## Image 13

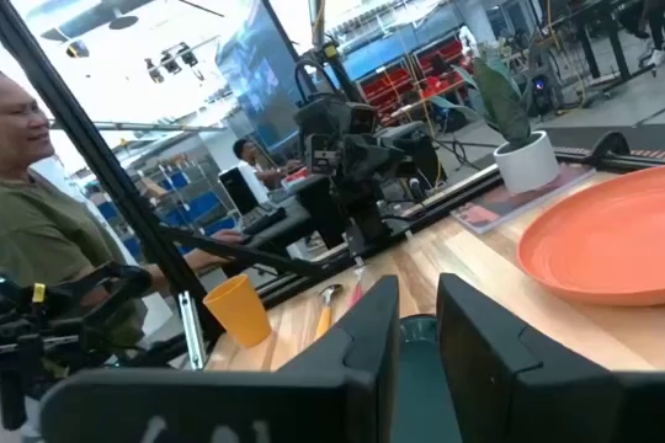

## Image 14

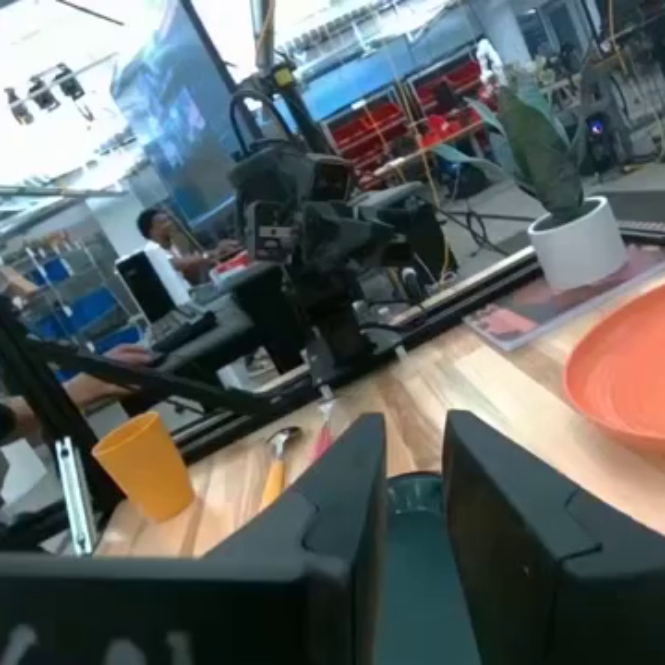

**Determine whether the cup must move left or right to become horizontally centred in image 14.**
Right.

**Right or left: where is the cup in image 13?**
Left.

